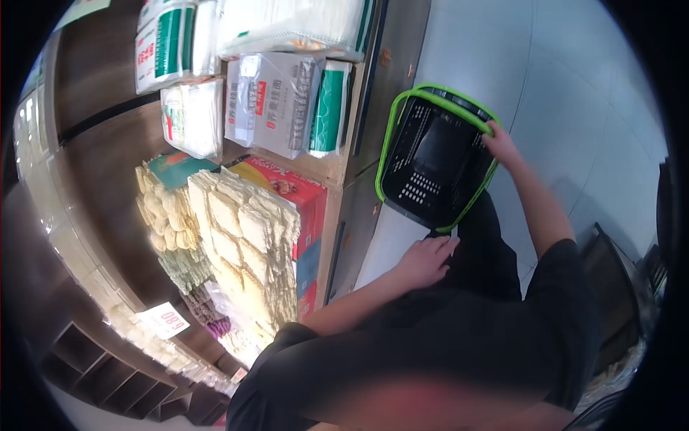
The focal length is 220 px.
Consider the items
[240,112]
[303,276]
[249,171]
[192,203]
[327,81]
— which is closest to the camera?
[327,81]

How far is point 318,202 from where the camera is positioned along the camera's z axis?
664 millimetres

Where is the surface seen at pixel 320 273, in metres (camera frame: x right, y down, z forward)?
(-0.071, 0.247, 0.897)

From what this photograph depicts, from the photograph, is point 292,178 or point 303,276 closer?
point 292,178

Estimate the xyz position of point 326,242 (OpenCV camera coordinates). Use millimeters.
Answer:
(-40, 103, 790)

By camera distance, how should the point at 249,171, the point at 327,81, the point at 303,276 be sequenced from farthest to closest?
the point at 303,276 → the point at 249,171 → the point at 327,81

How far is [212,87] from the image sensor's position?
475 millimetres

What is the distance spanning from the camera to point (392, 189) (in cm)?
91.4

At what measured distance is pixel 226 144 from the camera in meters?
0.666

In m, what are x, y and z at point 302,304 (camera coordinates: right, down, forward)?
(-0.154, 0.403, 0.911)

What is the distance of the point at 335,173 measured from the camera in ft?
2.087

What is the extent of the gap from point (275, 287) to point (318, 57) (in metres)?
0.646

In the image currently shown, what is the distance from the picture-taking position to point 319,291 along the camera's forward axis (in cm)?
95.7

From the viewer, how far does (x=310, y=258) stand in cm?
80.5

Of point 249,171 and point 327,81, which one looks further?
point 249,171

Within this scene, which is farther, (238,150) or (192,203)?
(238,150)

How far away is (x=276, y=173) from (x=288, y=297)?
454 mm

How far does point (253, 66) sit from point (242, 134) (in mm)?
184

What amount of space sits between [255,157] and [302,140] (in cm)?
35.8

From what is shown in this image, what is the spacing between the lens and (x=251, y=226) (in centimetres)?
51.3

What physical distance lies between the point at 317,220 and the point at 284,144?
30.7 cm

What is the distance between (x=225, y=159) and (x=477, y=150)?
1086 mm

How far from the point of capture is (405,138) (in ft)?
2.640
